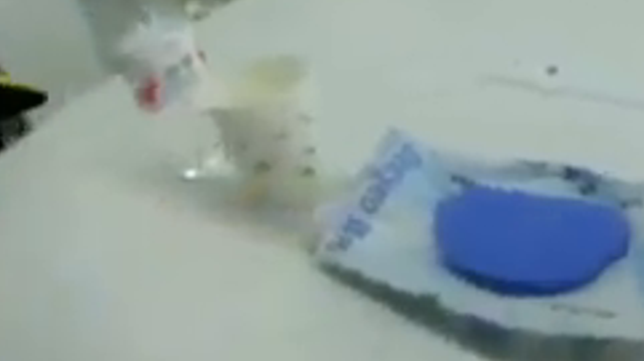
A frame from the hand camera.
The width of the paper cup at (265, 108) is 56 mm.
The 3D distance between the blue disc at (509, 242) and the paper cup at (265, 108) comes to 150 mm.
The paper cup at (265, 108) lies at roughly 316 mm from the camera.
The depth of the blue disc is 264 mm.
